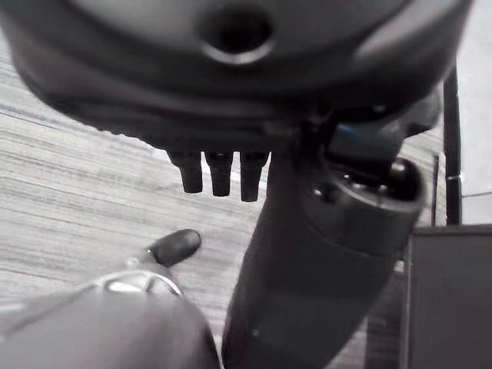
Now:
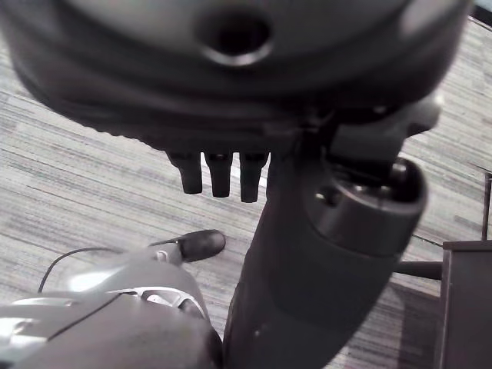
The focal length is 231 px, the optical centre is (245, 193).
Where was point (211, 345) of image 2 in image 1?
on the gripper
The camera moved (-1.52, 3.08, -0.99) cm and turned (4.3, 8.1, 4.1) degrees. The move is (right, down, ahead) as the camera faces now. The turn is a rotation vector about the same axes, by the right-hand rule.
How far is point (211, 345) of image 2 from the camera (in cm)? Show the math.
Same point in image 1: it moves with the camera, so can't triangulate
Depth: about 7.9 cm
